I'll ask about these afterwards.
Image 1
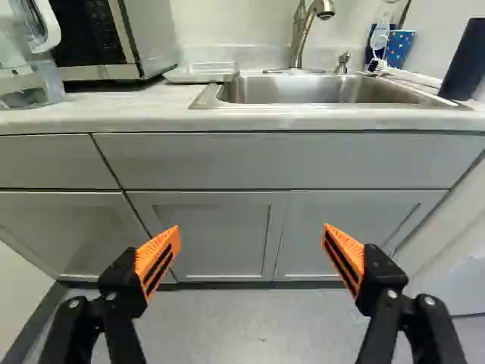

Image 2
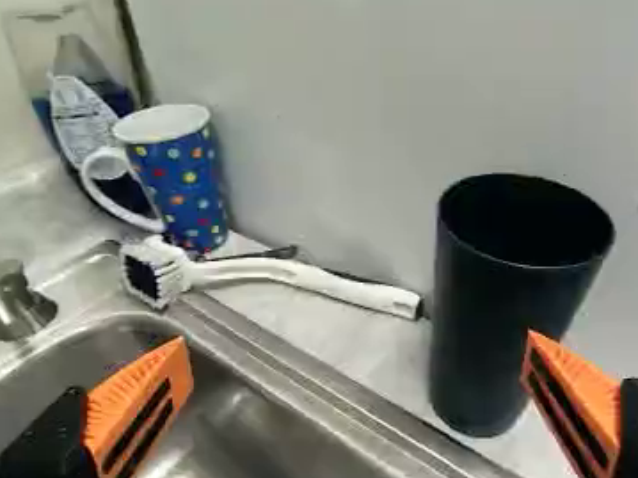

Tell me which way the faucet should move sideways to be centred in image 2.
right
